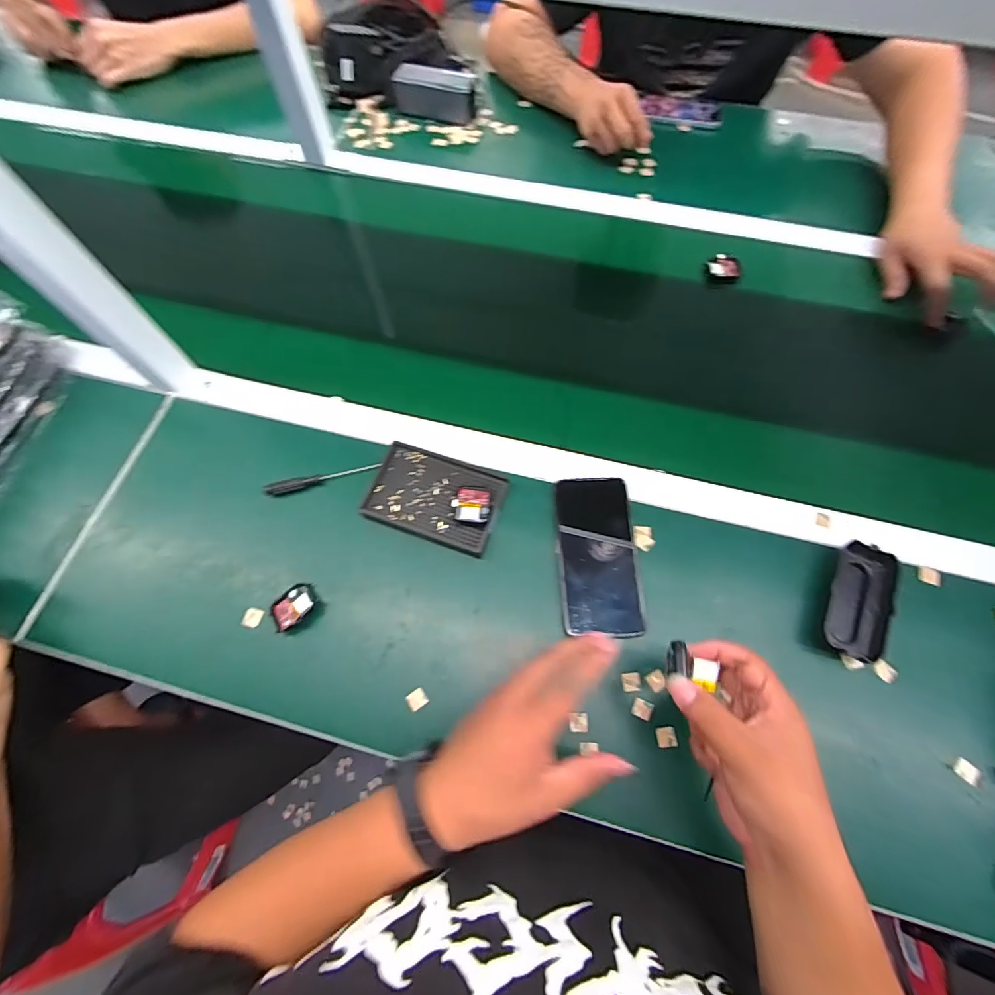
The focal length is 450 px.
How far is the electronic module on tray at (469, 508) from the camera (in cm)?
47.4
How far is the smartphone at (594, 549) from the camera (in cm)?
45.9
